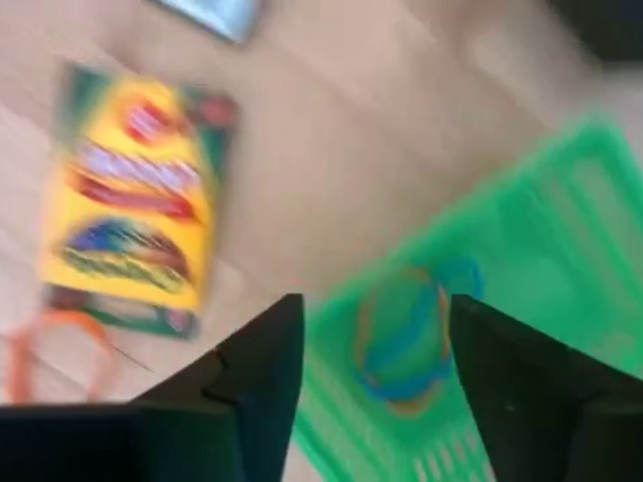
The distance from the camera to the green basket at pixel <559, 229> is one hundred ninety-seven millimetres.
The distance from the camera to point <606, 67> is one hundred eighty-eight millimetres.
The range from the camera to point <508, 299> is two hundred four millimetres.
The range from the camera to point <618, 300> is one hundred ninety-nine millimetres.
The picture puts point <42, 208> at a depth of two hundred six millimetres.
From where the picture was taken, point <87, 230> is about one hundred ninety-five millimetres away.
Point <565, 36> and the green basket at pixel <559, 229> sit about eighty-six millimetres from each other.
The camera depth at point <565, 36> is one hundred eighty-seven millimetres.
